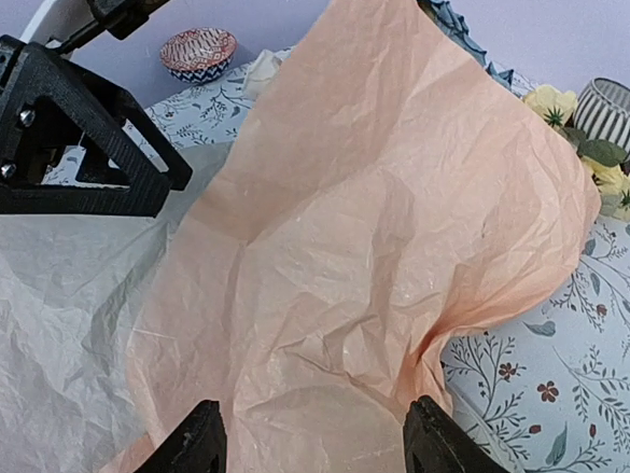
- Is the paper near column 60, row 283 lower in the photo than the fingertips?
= no
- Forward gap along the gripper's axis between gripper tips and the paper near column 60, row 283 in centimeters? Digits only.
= 12.7
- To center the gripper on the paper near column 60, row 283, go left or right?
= left
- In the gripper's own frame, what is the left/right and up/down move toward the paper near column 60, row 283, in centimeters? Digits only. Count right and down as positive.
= (-18.5, 4.7)
